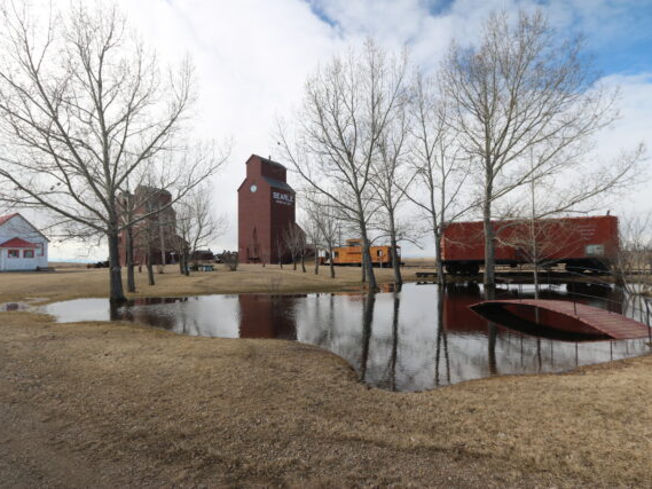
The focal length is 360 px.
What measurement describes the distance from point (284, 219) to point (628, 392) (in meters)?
46.8

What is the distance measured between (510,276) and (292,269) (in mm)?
22068

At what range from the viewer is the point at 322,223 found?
114 feet

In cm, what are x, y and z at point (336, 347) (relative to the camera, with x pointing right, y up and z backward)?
(26, -264, -919)

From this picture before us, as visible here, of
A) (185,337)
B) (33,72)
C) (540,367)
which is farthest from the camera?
(33,72)

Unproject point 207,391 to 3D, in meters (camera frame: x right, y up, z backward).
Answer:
(-1.76, -2.19, -5.34)

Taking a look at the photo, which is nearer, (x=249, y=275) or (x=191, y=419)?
(x=191, y=419)

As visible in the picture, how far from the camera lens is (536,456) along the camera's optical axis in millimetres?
3601

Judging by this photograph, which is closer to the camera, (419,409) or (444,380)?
(419,409)

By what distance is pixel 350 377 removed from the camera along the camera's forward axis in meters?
6.53

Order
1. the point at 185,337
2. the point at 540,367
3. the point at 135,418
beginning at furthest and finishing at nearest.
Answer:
the point at 185,337 > the point at 540,367 > the point at 135,418

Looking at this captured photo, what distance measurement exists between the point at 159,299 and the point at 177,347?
1285 centimetres

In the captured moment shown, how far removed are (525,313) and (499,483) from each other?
1307cm

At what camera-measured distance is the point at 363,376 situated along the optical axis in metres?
6.83

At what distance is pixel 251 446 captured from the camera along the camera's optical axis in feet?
12.4

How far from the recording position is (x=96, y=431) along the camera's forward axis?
162 inches

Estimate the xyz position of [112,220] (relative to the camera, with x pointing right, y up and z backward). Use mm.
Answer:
(-10563, 1183, -17706)

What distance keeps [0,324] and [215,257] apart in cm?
5256

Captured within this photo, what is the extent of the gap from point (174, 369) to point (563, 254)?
95.4 ft

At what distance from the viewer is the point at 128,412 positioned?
4.59 metres

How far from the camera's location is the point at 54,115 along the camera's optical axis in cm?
1543

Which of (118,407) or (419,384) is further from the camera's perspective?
(419,384)

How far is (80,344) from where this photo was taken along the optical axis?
8278 millimetres
